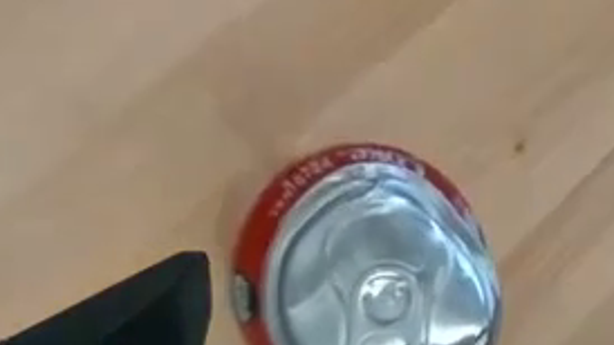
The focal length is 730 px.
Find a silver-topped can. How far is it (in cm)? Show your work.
Position in the image: (364, 283)
Opposite edges: (243, 328), (480, 233)
Apparent size = √((480 - 243)² + (328 - 233)²) = 255 px
Real size ≈ 5.9 cm
Distance from the camera = focal length · real size / apparent size = 730 · 5.9 / 255 = 16.9 cm
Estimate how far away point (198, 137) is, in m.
0.27
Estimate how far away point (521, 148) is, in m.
0.31
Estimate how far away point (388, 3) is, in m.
0.29
